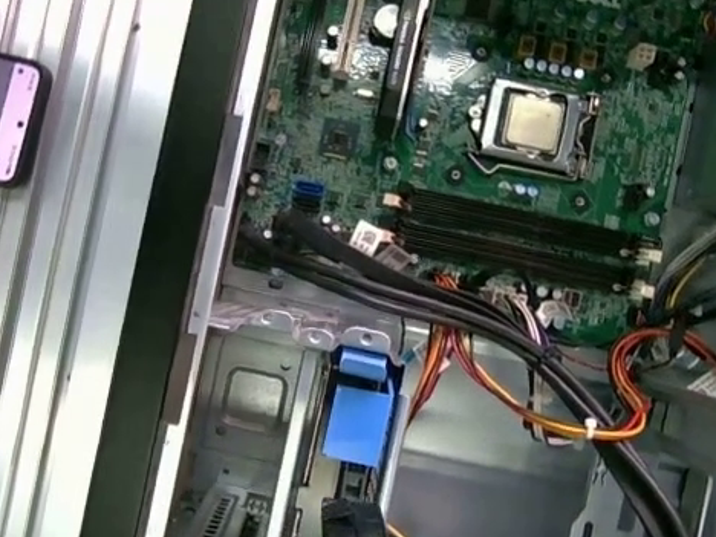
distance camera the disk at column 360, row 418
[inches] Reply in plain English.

Its depth is about 8.6 in.

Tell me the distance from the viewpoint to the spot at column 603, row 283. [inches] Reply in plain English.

Somewhere near 14.3 in.

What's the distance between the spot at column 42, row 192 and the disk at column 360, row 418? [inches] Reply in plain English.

About 10.7 in apart.

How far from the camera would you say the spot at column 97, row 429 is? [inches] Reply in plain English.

The spot at column 97, row 429 sits about 14.6 in away.

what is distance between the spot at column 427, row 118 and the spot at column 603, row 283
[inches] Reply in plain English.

I get 5.6 in.

